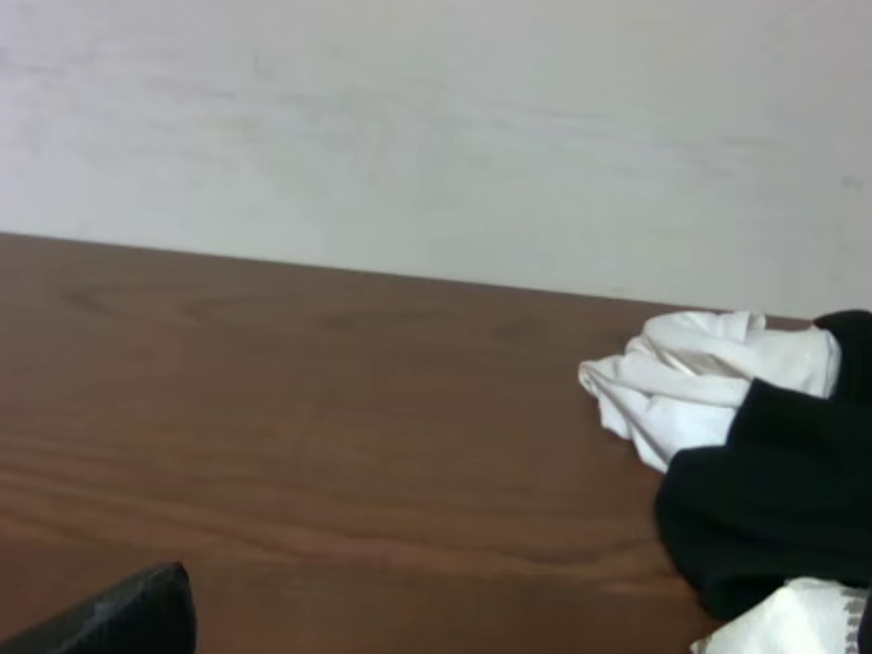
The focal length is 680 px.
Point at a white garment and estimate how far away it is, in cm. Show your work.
Position in the image: (669, 387)
Edges: (600, 420), (797, 330)
Size in the image = sqrt((797 - 600)**2 + (420 - 330)**2) = 217 px
Real size ~ 13.0 cm
Depth = focal length * real size / size in the image = 680 * 13.0 / 217 = 40.7 cm
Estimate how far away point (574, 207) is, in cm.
57.8
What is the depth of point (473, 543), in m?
0.339
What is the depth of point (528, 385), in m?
0.477
